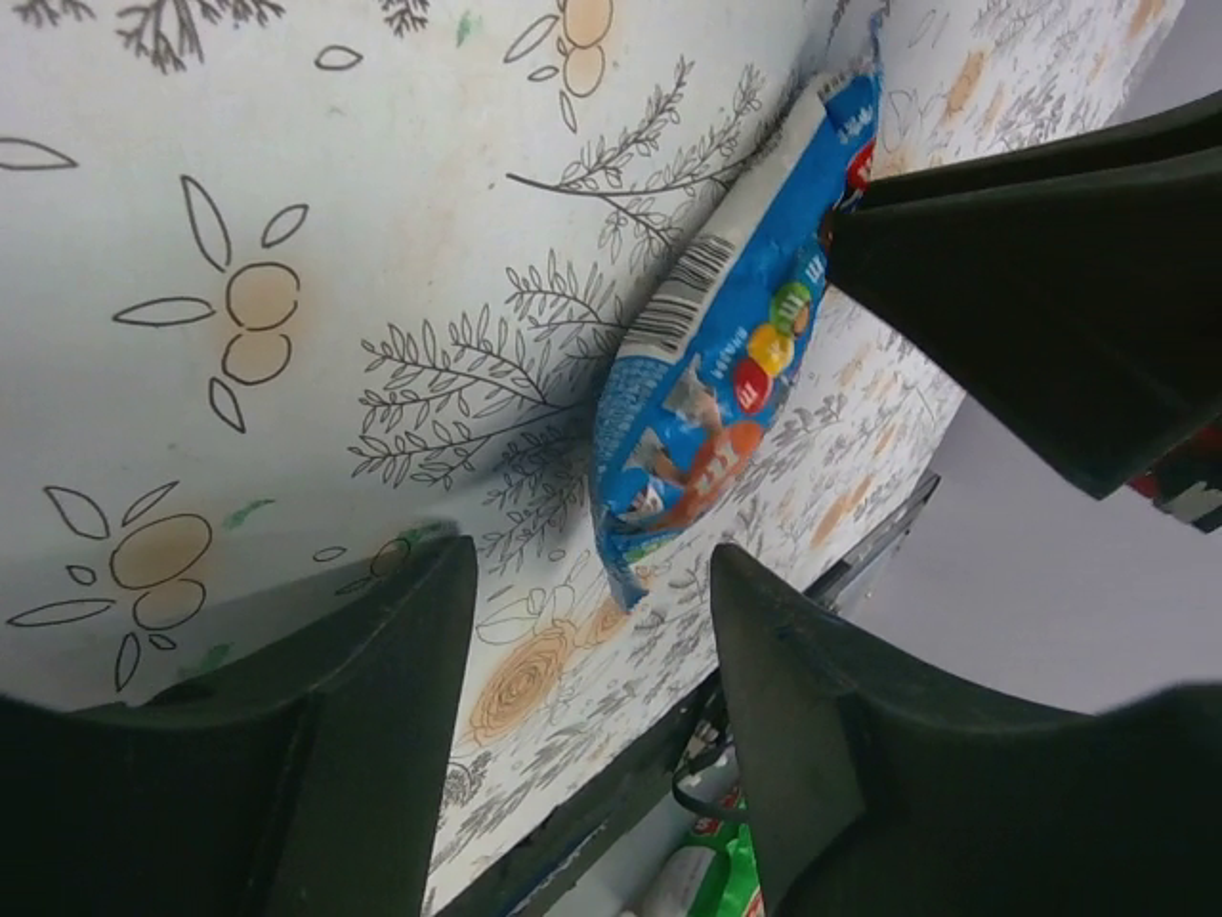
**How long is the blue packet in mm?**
Approx. 117 mm

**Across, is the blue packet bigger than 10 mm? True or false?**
True

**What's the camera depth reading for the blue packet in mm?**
Approx. 140 mm

